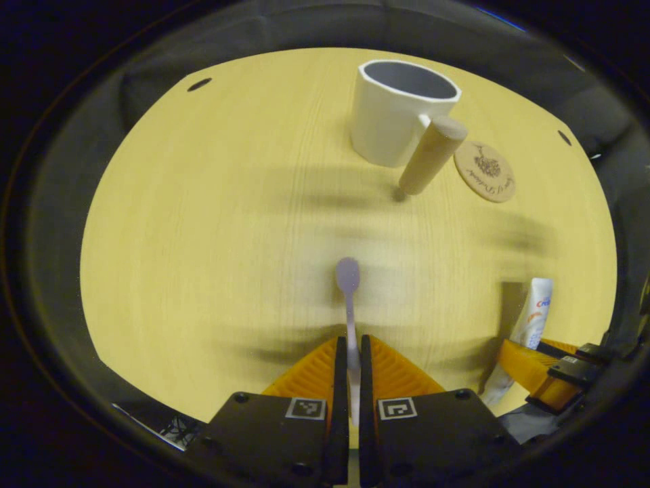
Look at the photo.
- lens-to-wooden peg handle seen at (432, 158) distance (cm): 11.7
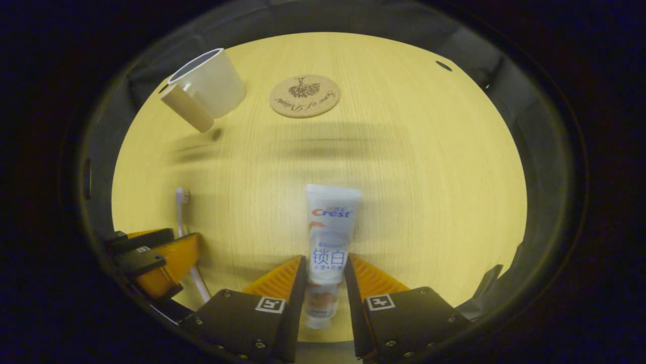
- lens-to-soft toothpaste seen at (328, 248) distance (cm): 13.0
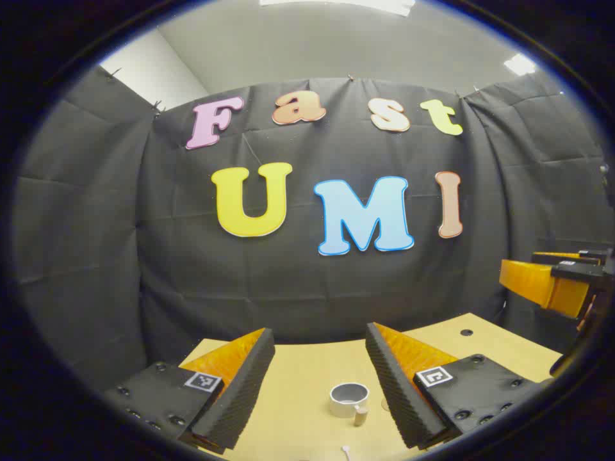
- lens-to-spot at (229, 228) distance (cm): 76.3
